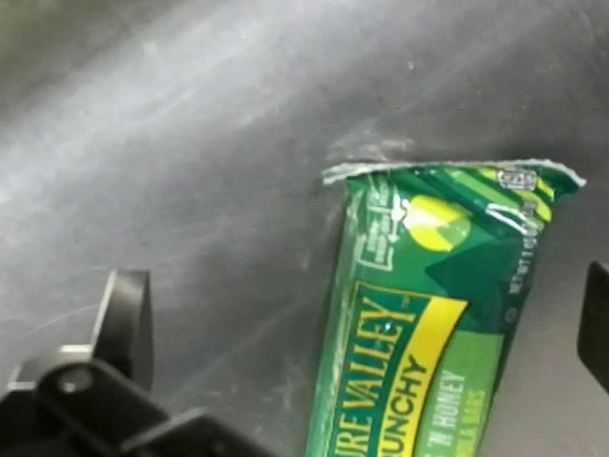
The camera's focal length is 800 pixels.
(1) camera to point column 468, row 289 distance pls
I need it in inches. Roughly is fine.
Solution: 7 in.
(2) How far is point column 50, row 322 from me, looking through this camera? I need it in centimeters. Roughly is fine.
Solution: 21 cm.
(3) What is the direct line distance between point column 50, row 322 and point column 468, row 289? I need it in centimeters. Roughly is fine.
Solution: 11 cm.
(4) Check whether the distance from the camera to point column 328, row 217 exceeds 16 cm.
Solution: Yes.
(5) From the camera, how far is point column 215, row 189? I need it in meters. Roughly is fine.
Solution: 0.20 m.
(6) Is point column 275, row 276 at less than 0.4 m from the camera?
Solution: Yes.
